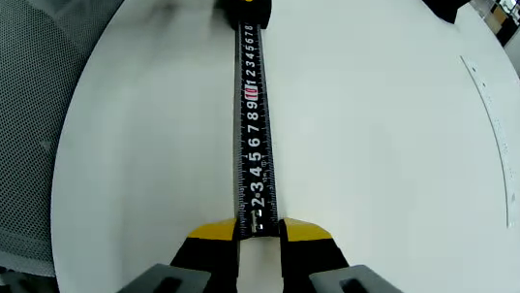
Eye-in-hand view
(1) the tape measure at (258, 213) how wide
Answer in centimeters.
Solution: 2.3 cm
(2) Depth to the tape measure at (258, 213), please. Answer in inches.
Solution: 4.5 in
